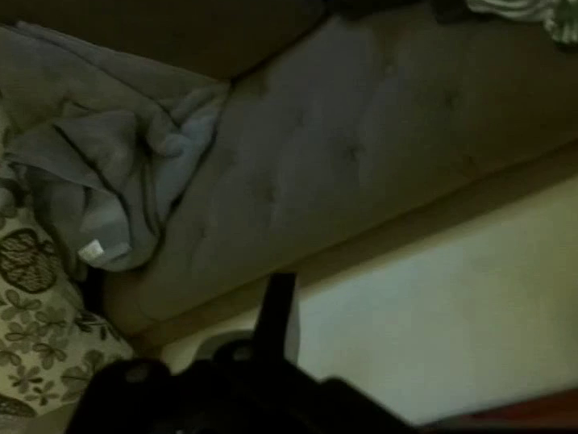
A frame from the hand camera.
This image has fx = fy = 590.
(1) Is it the surface at x=218, y=156 or the surface at x=356, y=310 that's closer to the camera?
Solution: That would be the surface at x=356, y=310.
(2) In this picture, how far from the camera is the surface at x=542, y=95?
Solution: Approximately 68.9 centimetres.
(3) Find the distance between the surface at x=223, y=121 and the camera.
Solution: That's 107.6 centimetres.
(4) What's the range from the camera to the surface at x=161, y=317?
Solution: It's 108.1 centimetres away.
(5) Okay, the surface at x=459, y=118 versus the surface at x=368, y=263: which one's closer to the camera?
Solution: The surface at x=459, y=118, by the look of it.
(6) Calculate the distance from the surface at x=459, y=118 to the surface at x=218, y=156.
Solution: It's about 46.5 centimetres.
